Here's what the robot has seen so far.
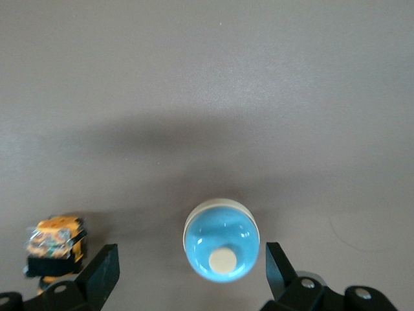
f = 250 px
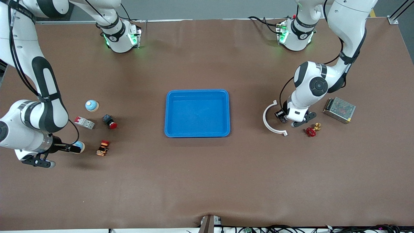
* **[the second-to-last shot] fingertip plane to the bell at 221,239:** 2 centimeters.
